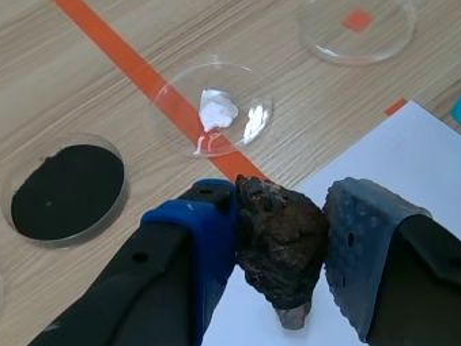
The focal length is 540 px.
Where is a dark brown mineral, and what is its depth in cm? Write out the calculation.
Pixel: (278, 243)
Edges: (237, 253), (326, 251)
Size in the image = sqrt((326 - 237)^2 + (253 - 251)^2) = 89 px
True size: about 2.5 cm
Depth = focal length * true size / size in the image = 540 * 2.5 / 89 = 15.2 cm
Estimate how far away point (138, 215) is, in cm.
35.6
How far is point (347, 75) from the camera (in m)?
0.397
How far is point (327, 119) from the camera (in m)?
0.378
